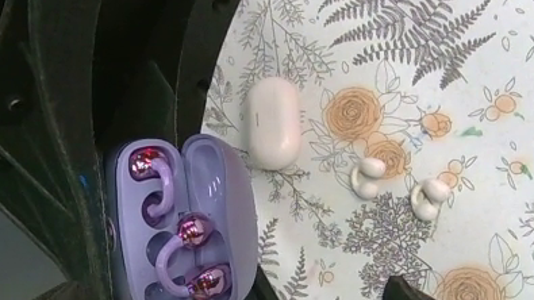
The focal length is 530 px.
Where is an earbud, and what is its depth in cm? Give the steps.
Location: (368, 170)
Endpoints: (360, 198), (371, 159)
Apparent size = √((371 - 360)² + (198 - 159)²) = 41 px
True size ≈ 2.7 cm
Distance from the camera = focal length · true size / apparent size = 530 · 2.7 / 41 = 34.9 cm
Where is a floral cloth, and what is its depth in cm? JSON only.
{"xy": [473, 42], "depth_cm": 35.5}
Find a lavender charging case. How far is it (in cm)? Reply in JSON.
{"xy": [212, 179], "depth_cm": 18.1}
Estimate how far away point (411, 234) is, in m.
0.35
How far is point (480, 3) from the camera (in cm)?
35.7
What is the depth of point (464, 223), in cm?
34.3
